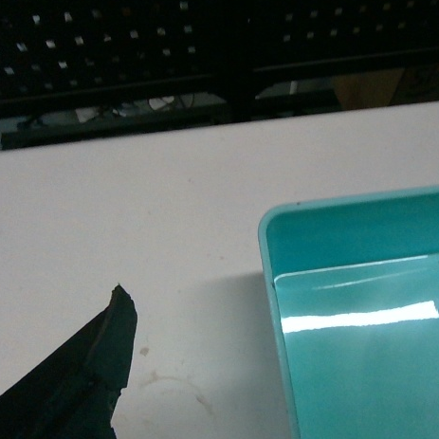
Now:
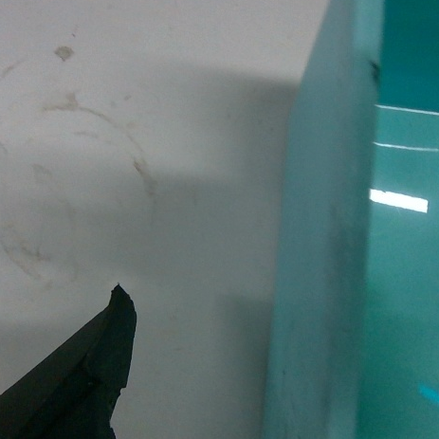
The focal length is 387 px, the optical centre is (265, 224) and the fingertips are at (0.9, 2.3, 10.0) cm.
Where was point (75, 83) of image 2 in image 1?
[154, 365]
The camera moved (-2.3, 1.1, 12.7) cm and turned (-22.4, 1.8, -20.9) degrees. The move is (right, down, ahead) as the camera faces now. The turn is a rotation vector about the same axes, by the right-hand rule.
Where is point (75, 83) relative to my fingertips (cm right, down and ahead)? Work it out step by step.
Same point in image 1: (154, 365)
Lens distortion: small
Without the rotation = (154, 365) rotated by (22.4, -1.8, 20.9) degrees = (131, 163)
Disparity in y = 163 - 83 = 80 px
Pixels from centre = 163 - 224 = -61 px
Depth = (focal length * move down - pixels from centre * move ahead) / disparity = (387 * 1.1 - (-61) * 12.7) / 80 = (425.7 - (-774.7)) / 80 = 1200.4 / 80 = 15.0 cm
Right of the camera = (x - centre x) * depth / focal length = (75 - 265) * 15.0 / 387 = -7.4 cm
Down from the camera = (y - centre y) * depth / focal length = (83 - 224) * 15.0 / 387 = -5.5 cm
From the fingertips = (right, down, depth) - fingertips = (-7.4, -5.5, 15.0) - (0.9, 2.3, 10.0) = (-8.3, -7.8, 5.0) cm
Between the fingers? no
